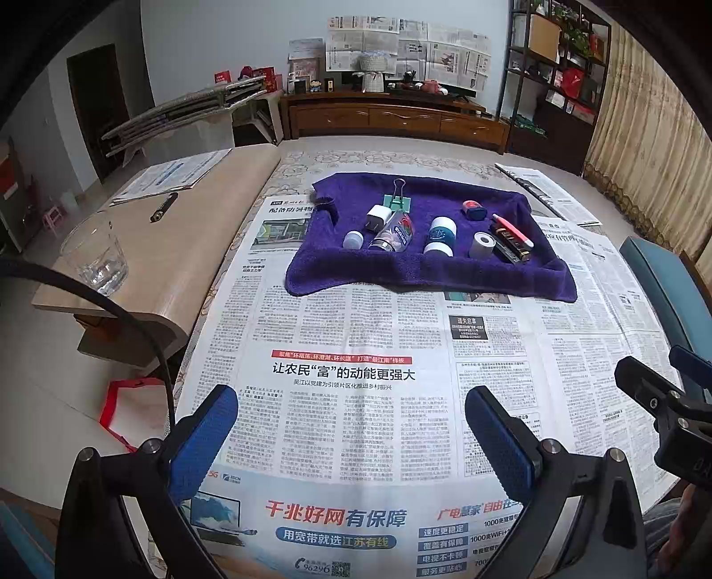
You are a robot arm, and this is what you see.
[request] Not the pixel distance, the real one: how far is the point at [284, 144] from the point at [416, 351] (cm)? Number only.
[reply] 209.5
[request] Distance from camera to the point at [284, 144]: does it exceed 400 centimeters? (Y/N)
[reply] N
[request] Say the depth of the point at [445, 264]. (Unit: cm) Number only.
[reply] 28.6
[request] Compute the norm of the vector from the point at [226, 353] to the point at [445, 264]. (Unit: cm) Number only.
[reply] 25.1
[request] Please report how much more distance separates the camera from the point at [347, 226] than from the point at [249, 307]. (Unit: cm) Number only.
[reply] 8.1
[request] Does the point at [226, 353] lie beyond 20 centimeters of the camera? (Y/N)
[reply] Y
[request] the camera and the point at [553, 321] more than 70 centimeters apart? (Y/N)
[reply] N
